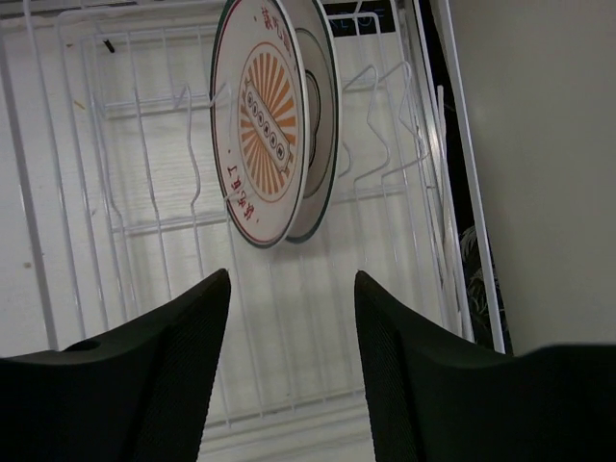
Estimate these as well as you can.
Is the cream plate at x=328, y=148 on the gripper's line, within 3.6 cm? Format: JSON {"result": true}
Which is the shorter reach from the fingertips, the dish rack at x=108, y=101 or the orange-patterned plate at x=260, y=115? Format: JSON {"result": "orange-patterned plate"}
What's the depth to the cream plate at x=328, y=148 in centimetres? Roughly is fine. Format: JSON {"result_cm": 22}
